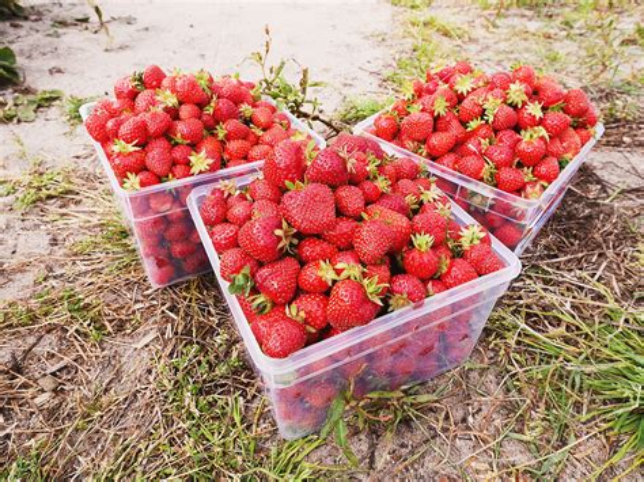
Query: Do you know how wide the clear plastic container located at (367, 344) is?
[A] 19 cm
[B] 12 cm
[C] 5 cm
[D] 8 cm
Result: [A] 19 cm
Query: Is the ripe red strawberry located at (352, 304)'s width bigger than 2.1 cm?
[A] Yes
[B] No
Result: [A] Yes
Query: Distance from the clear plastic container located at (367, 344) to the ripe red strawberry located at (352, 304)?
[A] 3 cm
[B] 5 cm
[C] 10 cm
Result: [B] 5 cm
